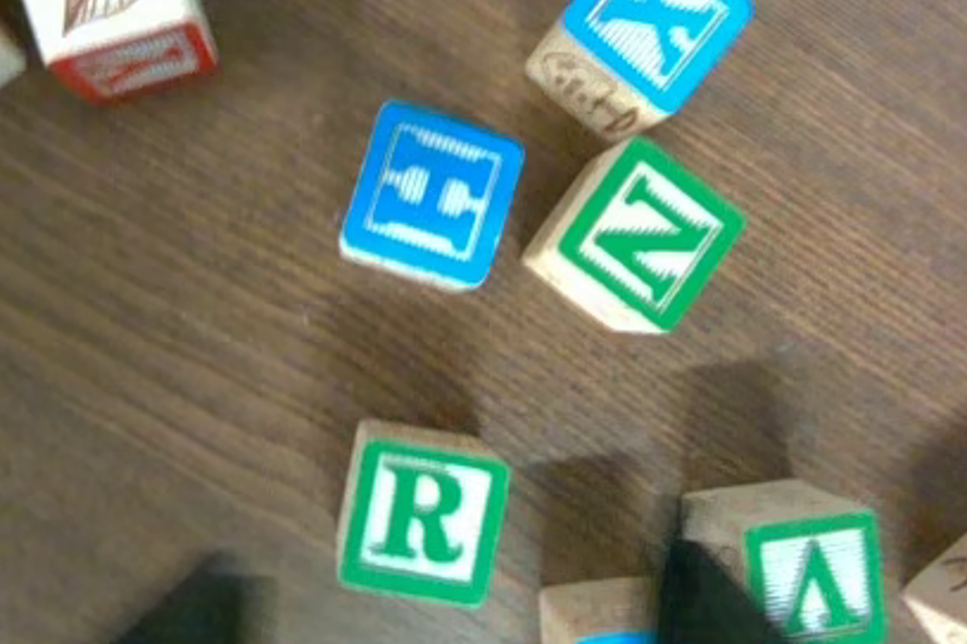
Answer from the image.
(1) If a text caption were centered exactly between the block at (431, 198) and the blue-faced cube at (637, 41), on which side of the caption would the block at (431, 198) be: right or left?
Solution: Left
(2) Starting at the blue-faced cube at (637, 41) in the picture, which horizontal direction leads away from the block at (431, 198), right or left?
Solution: Right
